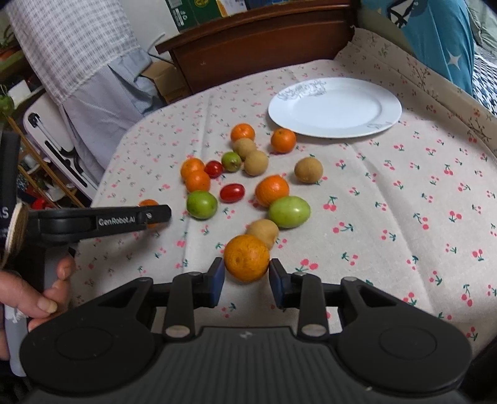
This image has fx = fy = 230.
[INFO] the tan round fruit at (307, 170) - width (millimetres): 29
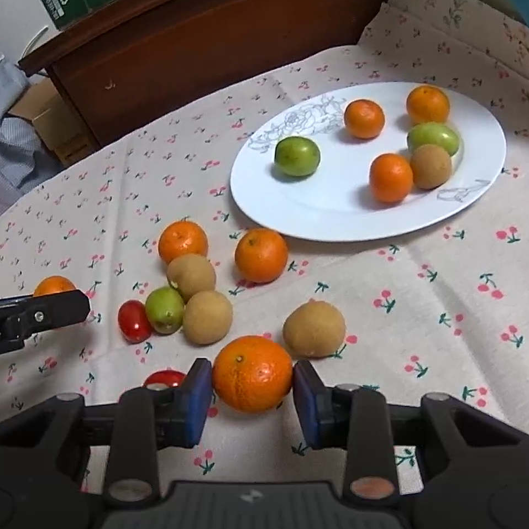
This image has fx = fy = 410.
[INFO] the round brown kiwi-like fruit at (315, 325) - width (millimetres): 29
